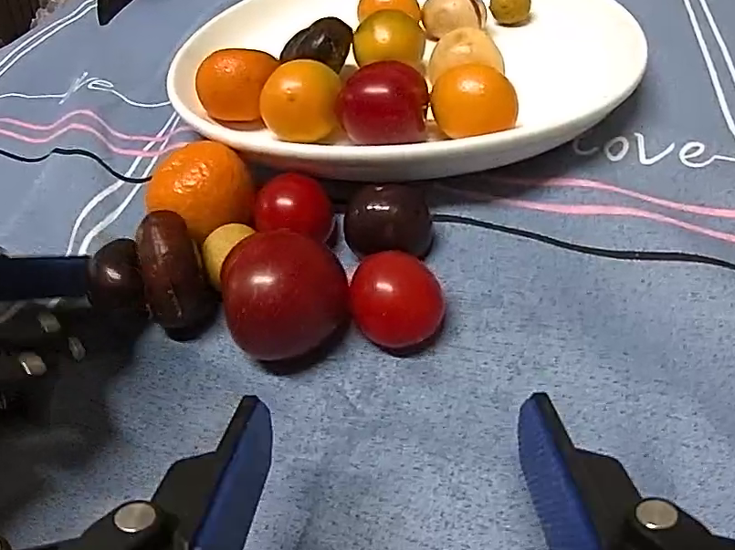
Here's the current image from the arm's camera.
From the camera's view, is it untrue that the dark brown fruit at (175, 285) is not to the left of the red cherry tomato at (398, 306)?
yes
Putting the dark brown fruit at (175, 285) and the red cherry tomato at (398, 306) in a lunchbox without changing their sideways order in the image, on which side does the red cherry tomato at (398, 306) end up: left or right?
right
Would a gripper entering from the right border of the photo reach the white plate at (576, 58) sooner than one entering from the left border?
yes
